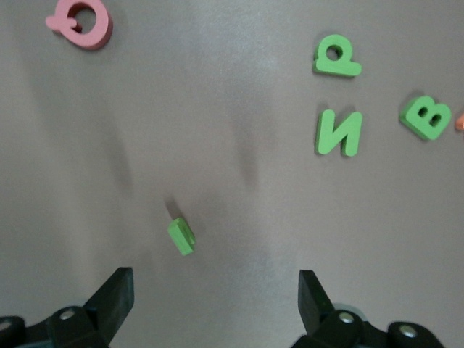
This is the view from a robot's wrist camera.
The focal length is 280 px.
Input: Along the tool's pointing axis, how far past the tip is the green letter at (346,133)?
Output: 1.8 inches
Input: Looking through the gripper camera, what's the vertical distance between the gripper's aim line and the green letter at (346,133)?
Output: Up 3.5 inches
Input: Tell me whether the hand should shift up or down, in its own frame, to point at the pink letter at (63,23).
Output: Up
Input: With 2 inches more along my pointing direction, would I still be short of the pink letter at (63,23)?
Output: No
